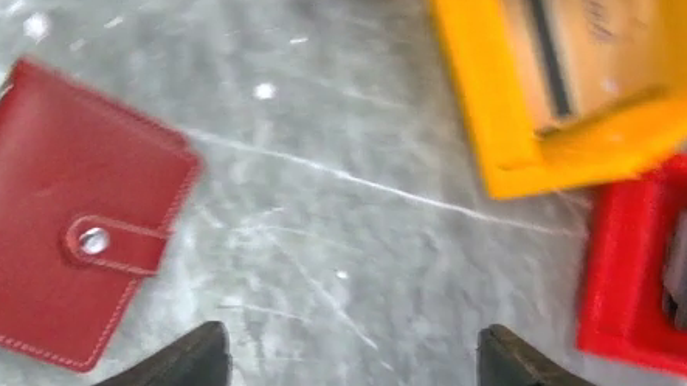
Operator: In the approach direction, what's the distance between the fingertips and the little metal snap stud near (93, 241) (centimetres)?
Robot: About 7.8cm.
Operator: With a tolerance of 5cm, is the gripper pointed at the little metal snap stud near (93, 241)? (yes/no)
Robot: No.
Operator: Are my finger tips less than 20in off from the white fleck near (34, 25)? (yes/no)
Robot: Yes.
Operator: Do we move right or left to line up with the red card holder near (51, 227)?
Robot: Left.
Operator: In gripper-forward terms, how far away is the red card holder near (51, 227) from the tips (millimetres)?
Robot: About 79mm.
